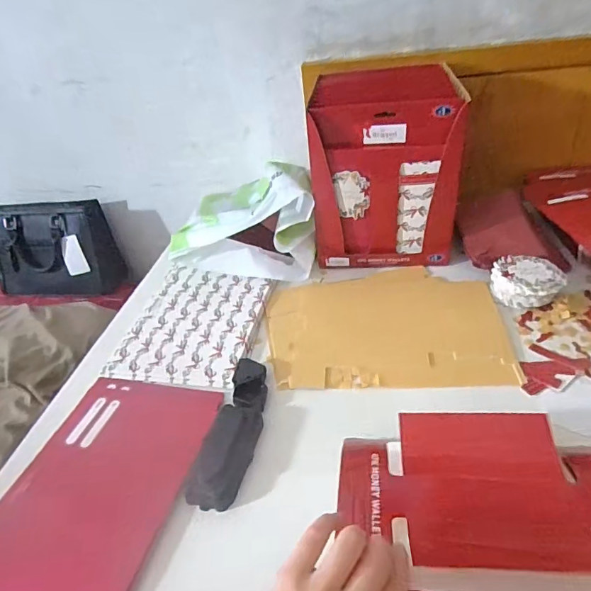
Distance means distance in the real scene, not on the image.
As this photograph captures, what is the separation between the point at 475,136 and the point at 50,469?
851 millimetres

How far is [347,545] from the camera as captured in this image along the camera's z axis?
26.3 centimetres

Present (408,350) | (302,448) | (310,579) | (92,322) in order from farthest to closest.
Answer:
(92,322) > (408,350) > (302,448) > (310,579)

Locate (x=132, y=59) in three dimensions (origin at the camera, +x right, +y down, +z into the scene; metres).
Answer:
(-0.300, -0.434, 0.816)

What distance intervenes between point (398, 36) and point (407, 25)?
2.0 centimetres

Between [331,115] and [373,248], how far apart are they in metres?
0.206

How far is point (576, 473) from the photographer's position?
358mm

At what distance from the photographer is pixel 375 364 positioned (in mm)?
533

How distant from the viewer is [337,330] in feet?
1.913

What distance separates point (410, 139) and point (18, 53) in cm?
79.2

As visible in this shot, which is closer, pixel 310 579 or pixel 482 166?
pixel 310 579

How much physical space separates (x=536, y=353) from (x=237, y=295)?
405 millimetres

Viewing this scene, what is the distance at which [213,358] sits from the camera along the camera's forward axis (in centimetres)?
56.8

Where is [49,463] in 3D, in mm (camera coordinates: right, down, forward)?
(-262, 179, 473)

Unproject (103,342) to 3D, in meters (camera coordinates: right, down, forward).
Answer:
(-0.272, 0.067, 0.628)

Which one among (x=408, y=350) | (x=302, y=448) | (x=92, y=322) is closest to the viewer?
(x=302, y=448)

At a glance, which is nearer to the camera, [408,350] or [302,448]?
[302,448]

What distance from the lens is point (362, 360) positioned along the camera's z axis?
54.1cm

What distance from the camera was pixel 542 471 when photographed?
0.358 meters

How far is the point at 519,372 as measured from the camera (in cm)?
49.9

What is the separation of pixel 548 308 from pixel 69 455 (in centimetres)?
60.0

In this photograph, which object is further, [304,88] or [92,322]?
[92,322]

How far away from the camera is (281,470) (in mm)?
441
